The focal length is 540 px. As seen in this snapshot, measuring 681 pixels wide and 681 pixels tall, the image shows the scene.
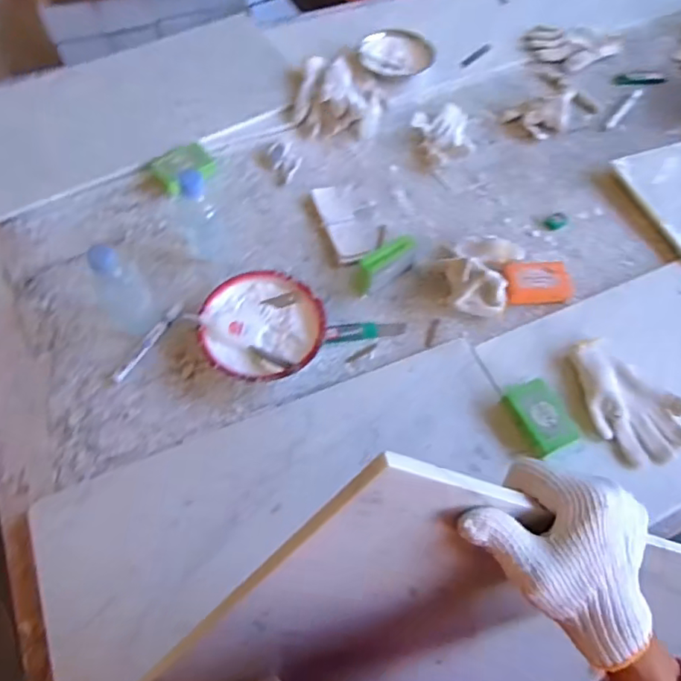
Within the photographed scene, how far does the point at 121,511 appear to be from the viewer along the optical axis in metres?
0.66

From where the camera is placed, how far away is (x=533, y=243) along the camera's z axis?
911 millimetres

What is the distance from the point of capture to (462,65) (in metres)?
1.12

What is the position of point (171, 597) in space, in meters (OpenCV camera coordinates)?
(-0.197, 0.299, 0.625)

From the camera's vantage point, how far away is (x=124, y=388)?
74.5 centimetres

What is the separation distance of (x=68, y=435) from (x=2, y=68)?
182.0cm

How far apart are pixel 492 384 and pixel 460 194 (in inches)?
15.02

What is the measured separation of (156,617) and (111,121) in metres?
0.92

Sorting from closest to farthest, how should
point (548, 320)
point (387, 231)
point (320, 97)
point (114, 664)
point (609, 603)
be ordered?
point (609, 603) → point (114, 664) → point (548, 320) → point (387, 231) → point (320, 97)

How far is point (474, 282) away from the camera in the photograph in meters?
0.78

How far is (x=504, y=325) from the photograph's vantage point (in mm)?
810

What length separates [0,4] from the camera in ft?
5.79

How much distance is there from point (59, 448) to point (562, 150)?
1.01 m

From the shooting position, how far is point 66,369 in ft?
2.49

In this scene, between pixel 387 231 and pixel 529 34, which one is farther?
pixel 529 34

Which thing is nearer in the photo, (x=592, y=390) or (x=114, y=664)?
(x=114, y=664)

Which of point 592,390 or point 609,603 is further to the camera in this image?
point 592,390

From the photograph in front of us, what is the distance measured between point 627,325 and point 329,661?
2.110 feet

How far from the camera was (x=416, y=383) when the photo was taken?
74.8 cm

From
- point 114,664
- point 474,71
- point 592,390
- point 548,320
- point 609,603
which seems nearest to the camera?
point 609,603

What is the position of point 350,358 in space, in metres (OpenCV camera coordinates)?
(0.015, 0.026, 0.782)

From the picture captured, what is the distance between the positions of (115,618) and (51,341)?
396mm

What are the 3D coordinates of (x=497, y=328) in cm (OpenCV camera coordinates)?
(23.6, -1.7, 80.5)
